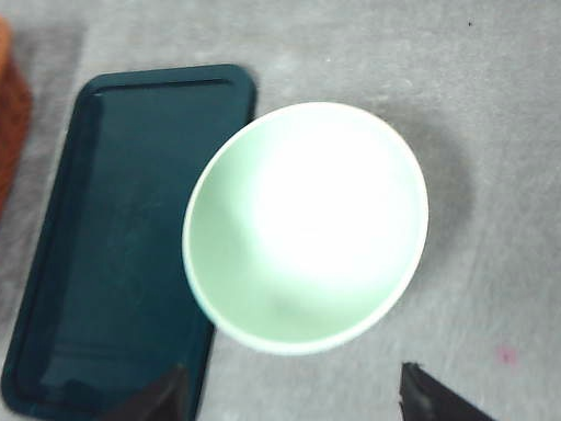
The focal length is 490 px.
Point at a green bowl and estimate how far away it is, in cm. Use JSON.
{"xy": [308, 213], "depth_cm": 32.5}
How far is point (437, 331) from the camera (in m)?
0.278
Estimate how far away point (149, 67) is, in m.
0.401
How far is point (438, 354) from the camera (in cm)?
27.5
